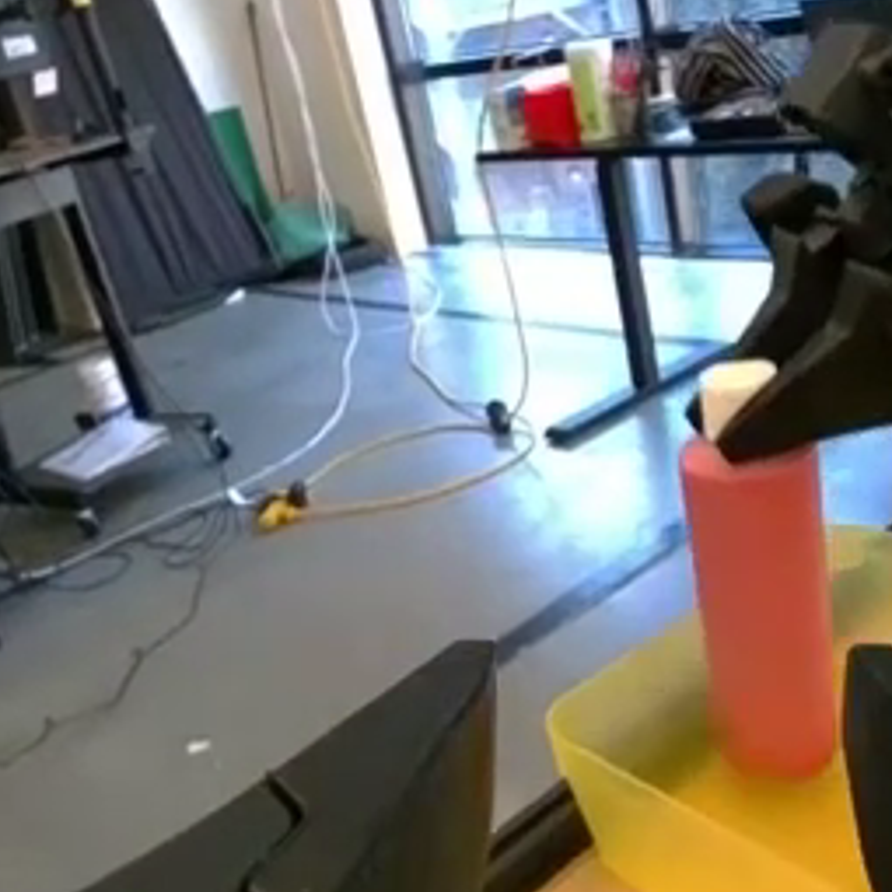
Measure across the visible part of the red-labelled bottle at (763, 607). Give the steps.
Physical span ≈ 16.0 cm
Opposite edges: (740, 362), (779, 776)
Span in pixels = sqrt((779 - 740)^2 + (776 - 362)^2) = 416 px
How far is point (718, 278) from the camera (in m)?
4.18
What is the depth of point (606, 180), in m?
3.01
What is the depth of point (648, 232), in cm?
448.9
